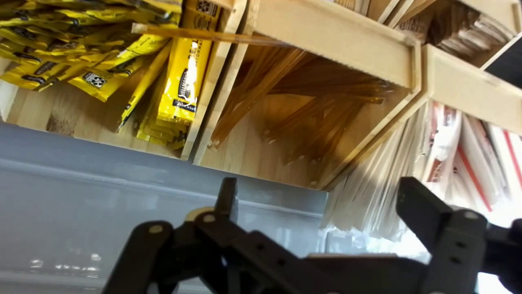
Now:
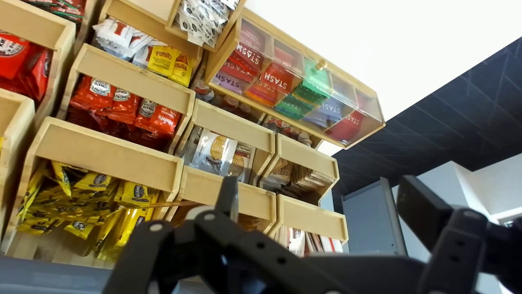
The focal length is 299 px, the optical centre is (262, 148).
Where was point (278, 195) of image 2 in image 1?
[425, 46]
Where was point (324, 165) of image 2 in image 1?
[499, 7]
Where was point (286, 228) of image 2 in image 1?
[431, 109]
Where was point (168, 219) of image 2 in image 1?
[230, 76]
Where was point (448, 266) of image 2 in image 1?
on the gripper
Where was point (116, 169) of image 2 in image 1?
out of view
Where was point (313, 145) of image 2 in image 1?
out of view
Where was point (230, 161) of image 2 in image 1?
out of view
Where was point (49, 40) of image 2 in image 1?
out of view
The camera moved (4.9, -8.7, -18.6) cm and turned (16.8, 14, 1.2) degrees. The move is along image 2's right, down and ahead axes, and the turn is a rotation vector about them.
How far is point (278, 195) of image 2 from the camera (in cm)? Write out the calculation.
Same point in image 1: (425, 46)
Lens distortion: small
Without the rotation = (425, 46) rotated by (-16.8, -14, -1.2) degrees = (333, 140)
Disparity in x = 333 − 278 = 55 px
Pixels from centre = 333 − 262 = 71 px
Depth = (focal length × move right − pixels from centre × move ahead) / disparity = (299 × 4.9 − 71 × (-18.6)) / 55 = (1465.1 − (-1320.6)) / 55 = 2785.7 / 55 = 50.6 cm
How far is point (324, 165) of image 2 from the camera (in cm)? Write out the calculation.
Same point in image 1: (499, 7)
Lens distortion: small
Without the rotation = (499, 7) rotated by (-16.8, -14, -1.2) degrees = (383, 112)
Disparity in x = 383 − 324 = 59 px
Pixels from centre = 383 − 262 = 121 px
Depth = (focal length × move right − pixels from centre × move ahead) / disparity = (299 × 4.9 − 121 × (-18.6)) / 59 = (1465.1 − (-2250.6)) / 59 = 3715.7 / 59 = 63.0 cm
